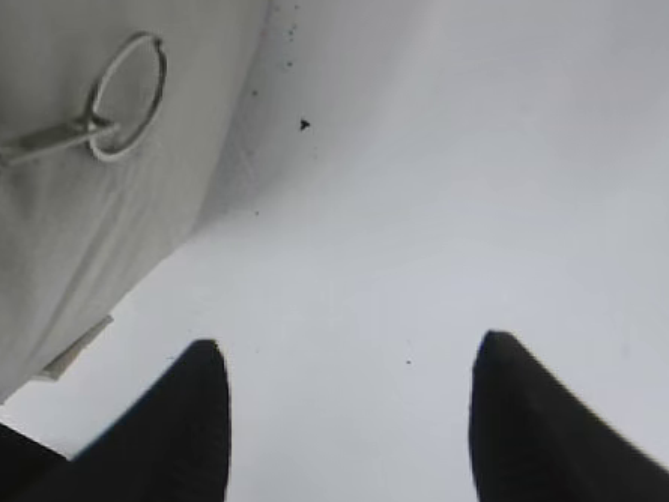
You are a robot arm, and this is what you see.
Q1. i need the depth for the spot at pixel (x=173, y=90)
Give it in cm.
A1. 18.2

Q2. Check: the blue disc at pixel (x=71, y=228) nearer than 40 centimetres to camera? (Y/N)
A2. not visible

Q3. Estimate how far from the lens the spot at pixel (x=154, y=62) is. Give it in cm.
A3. 17.2

